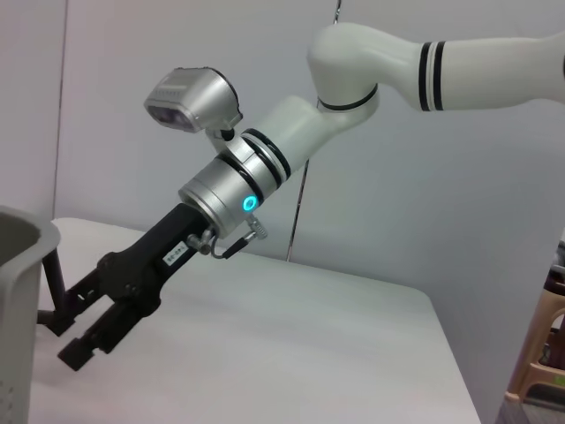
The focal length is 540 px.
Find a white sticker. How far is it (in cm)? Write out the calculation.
Position in the image: (181, 247)
Edges: (166, 262), (186, 244)
Size in pixels = sqrt((186 - 166)^2 + (262 - 244)^2) = 27 px
Physical size ≈ 2.3 cm
Distance from the camera = focal length * physical size / size in pixels = 540 * 2.3 / 27 = 46.0 cm
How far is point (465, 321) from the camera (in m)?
0.84
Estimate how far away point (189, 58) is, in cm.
78.1
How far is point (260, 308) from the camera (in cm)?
65.9
